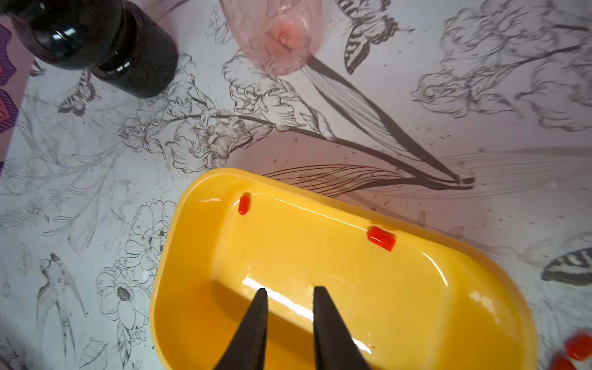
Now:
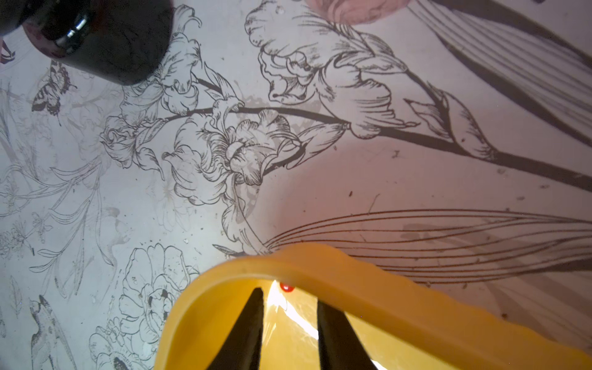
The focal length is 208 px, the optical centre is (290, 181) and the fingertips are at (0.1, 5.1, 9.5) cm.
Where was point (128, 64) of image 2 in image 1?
[144, 85]
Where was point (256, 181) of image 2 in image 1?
[225, 156]
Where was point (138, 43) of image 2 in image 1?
[153, 72]
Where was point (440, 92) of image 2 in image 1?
[314, 110]
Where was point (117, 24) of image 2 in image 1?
[141, 61]
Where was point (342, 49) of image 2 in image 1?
[272, 86]
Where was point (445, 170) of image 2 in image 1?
[316, 146]
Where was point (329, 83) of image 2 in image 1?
[265, 103]
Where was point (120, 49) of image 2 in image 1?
[139, 74]
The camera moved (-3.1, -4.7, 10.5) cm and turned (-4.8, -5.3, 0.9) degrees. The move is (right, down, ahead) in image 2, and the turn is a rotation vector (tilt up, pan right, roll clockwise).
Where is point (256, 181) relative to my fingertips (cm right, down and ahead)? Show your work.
In image 1: (225, 156)
Lens distortion: small
With the camera's turn undone = (225, 156) rotated by (4.8, 5.3, -0.9) degrees = (244, 140)
Shift in y = 140 − 181 = -41 px
Pixels from centre = 140 − 181 = -41 px
Depth = (focal length × move down − pixels from centre × move ahead) ÷ shift = (208 × (-4.7) − (-41) × 10.5) ÷ (-41) = (-977.6 − (-430.5)) ÷ (-41) = -547.1 ÷ (-41) = 13.3 cm
Right of the camera = (x − centre x) × depth ÷ focal length = (256 − 290) × 13.3 ÷ 208 = -2.2 cm
Down from the camera = (y − centre y) × depth ÷ focal length = (181 − 181) × 13.3 ÷ 208 = 0.0 cm
Offset = (right, down, depth) − fingertips = (-2.2, 0.0, 13.3) − (0.1, 5.1, 9.5) = (-2.3, -5.1, 3.8) cm
Would the fingertips close on that exact spot? no
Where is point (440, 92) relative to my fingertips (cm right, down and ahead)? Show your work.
In image 1: (314, 110)
Lens distortion: small
With the camera's turn undone = (314, 110) rotated by (4.8, 5.3, -0.9) degrees = (334, 88)
Shift in x = 334 − 440 = -106 px
Pixels from centre = 334 − 290 = 44 px
Depth = (focal length × move right − pixels from centre × move ahead) ÷ shift = (208 × (-3.1) − 44 × 10.5) ÷ (-106) = (-644.8 − 462) ÷ (-106) = -1106.8 ÷ (-106) = 10.4 cm
Right of the camera ≈ 7.5 cm
Down from the camera ≈ -4.2 cm
Offset = (right, down, depth) − fingertips = (7.5, -4.2, 10.4) − (0.1, 5.1, 9.5) = (7.4, -9.3, 0.9) cm
Would the fingertips close on that exact spot? no
